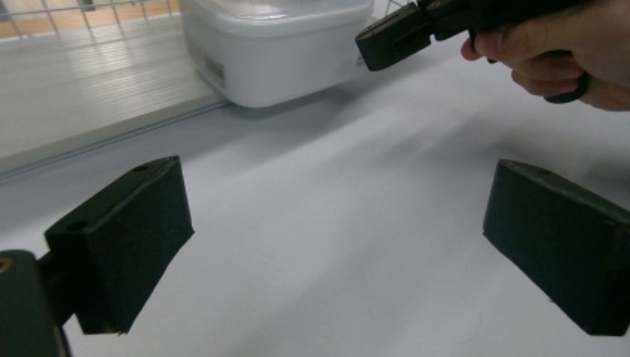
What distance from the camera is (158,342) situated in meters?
0.134

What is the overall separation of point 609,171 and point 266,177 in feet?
0.875

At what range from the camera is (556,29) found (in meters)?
0.169

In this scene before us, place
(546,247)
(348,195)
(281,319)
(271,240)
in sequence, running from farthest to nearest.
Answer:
1. (348,195)
2. (271,240)
3. (281,319)
4. (546,247)

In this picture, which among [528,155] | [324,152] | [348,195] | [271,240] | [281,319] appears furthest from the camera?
[528,155]

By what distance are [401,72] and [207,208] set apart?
24.4 centimetres

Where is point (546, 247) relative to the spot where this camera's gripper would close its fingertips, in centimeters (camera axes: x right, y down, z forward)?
(4.6, 1.5, -3.4)

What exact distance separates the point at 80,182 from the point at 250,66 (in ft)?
0.405

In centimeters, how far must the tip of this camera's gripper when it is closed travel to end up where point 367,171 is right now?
11.3

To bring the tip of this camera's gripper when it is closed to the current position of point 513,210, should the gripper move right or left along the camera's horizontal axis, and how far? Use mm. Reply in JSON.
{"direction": "right", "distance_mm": 43}

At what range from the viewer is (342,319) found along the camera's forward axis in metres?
0.150

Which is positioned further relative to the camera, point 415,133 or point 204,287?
point 415,133

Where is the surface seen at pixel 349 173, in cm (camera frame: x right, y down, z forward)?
(2.3, -0.4, 21.8)

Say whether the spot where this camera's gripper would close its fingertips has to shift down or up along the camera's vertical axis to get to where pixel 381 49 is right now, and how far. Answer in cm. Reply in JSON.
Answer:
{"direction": "up", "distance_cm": 7.9}

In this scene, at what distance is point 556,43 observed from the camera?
0.173 meters

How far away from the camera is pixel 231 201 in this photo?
0.191 m

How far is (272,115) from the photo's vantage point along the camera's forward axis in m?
0.255

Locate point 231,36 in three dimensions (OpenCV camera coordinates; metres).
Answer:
(-0.051, -0.087, 0.196)

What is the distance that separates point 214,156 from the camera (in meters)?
0.216

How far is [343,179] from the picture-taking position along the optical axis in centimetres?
21.4

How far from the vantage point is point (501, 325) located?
6.12 inches

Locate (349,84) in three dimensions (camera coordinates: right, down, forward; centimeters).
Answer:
(3.2, -8.8, 30.1)

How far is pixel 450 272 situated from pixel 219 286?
0.395 ft

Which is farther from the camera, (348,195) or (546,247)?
(348,195)

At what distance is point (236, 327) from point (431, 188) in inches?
5.82

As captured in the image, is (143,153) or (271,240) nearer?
(271,240)

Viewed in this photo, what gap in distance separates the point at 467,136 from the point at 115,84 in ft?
0.905
